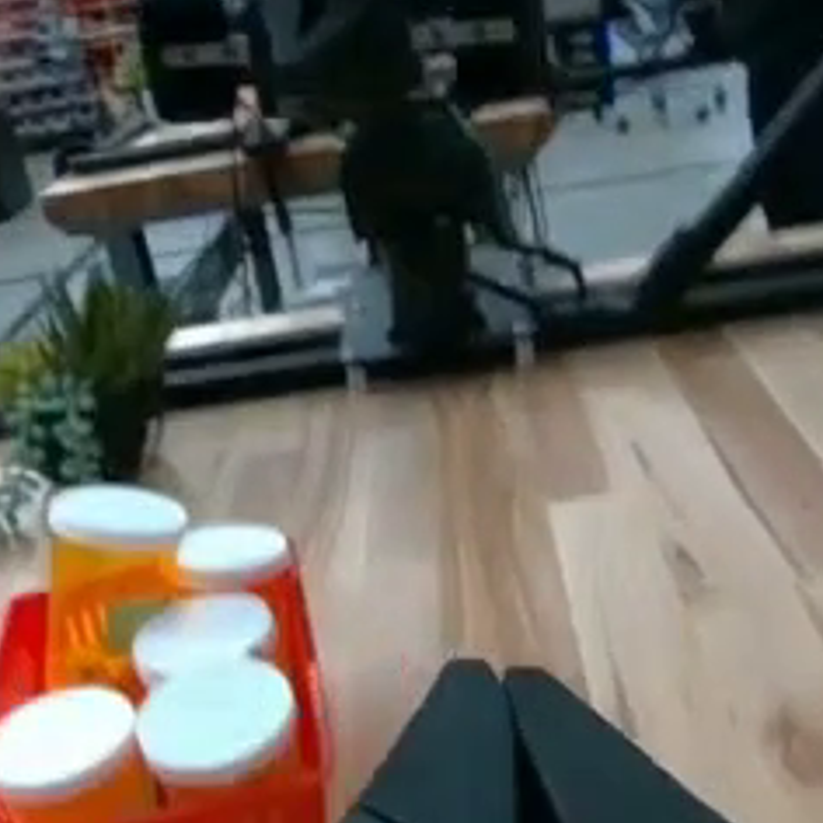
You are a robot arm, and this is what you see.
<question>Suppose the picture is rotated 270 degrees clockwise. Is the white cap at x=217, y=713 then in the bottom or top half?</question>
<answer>Bottom.</answer>
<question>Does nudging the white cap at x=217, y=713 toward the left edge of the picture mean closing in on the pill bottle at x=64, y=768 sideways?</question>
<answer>Yes.</answer>
